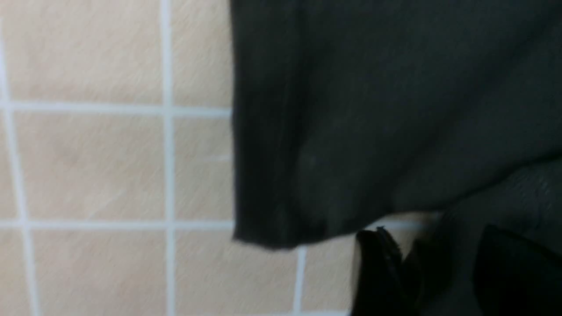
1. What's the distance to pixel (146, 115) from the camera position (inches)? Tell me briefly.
Maybe 5.0 inches.
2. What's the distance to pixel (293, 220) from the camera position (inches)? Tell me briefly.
5.6 inches, roughly.
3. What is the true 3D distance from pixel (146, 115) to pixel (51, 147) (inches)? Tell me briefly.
It comes to 1.3 inches.
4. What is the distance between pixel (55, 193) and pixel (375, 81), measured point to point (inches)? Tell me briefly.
approx 4.4 inches
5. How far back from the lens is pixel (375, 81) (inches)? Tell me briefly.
Its depth is about 5.0 inches.
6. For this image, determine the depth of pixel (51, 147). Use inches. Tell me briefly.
Pixel (51, 147) sits about 5.0 inches away.
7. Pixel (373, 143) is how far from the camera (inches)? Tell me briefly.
About 5.2 inches from the camera.
